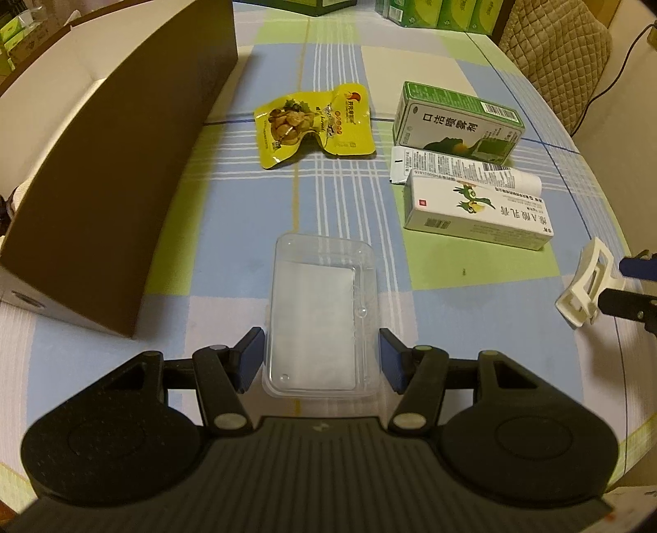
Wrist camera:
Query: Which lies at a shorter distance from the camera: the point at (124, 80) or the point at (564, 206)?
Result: The point at (124, 80).
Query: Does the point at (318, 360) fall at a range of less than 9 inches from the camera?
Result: Yes.
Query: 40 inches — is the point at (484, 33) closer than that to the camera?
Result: Yes.
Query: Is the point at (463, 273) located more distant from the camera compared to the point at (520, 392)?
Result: Yes.
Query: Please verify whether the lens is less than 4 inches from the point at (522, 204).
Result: No.
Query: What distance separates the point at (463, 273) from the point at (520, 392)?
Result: ~6.0 inches.
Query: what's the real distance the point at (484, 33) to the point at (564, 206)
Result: ~17.9 inches.
